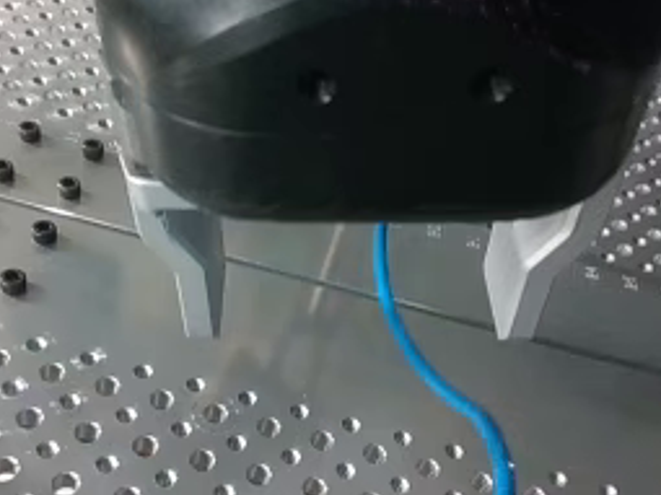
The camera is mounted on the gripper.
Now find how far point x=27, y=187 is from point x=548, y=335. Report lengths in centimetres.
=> 24 centimetres
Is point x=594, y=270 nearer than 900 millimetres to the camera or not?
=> yes
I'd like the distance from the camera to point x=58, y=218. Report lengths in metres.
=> 0.33 metres
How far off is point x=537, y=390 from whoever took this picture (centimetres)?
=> 33 centimetres
